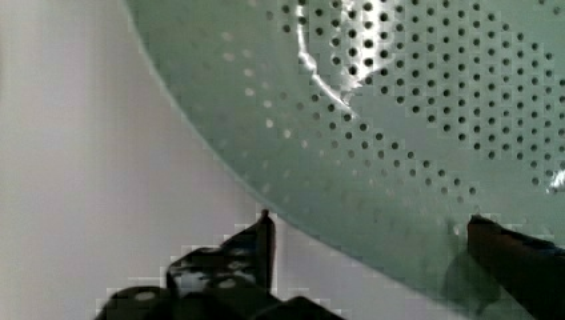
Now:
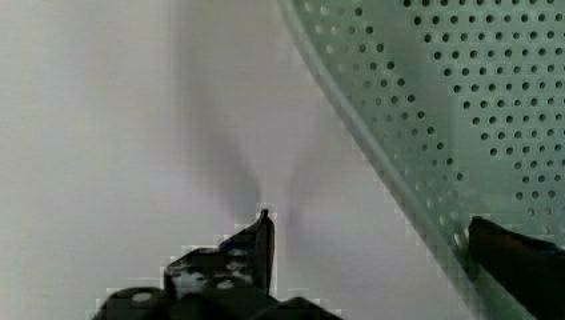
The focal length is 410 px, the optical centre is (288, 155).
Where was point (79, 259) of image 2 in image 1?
out of view
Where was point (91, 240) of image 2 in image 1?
out of view
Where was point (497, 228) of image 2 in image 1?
on the gripper
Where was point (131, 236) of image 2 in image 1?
out of view
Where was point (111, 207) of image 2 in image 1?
out of view
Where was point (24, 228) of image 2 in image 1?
out of view
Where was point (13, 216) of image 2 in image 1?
out of view
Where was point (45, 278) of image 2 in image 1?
out of view
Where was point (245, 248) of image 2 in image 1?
on the gripper
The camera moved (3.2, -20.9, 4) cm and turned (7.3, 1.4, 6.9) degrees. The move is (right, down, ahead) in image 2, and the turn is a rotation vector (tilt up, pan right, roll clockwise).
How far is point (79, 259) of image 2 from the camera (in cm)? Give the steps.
In image 1: out of view, so can't triangulate
Depth ≈ 17.6 cm
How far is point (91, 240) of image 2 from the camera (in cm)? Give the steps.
In image 1: out of view, so can't triangulate
Depth ≈ 17.7 cm
